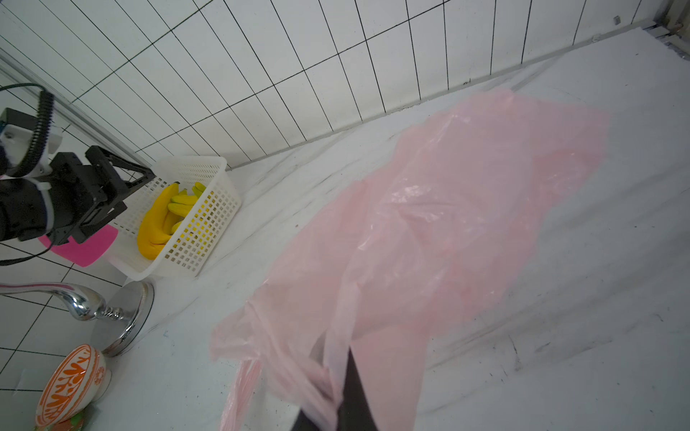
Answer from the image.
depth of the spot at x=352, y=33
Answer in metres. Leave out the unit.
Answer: 0.442
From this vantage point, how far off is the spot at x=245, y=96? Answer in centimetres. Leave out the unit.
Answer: 55.8
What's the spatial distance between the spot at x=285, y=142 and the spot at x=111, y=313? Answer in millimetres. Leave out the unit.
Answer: 529
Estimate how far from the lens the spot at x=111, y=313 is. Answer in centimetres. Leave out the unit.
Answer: 51.5
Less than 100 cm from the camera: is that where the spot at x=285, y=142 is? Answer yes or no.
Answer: Yes
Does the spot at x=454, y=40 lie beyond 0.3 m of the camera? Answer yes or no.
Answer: Yes
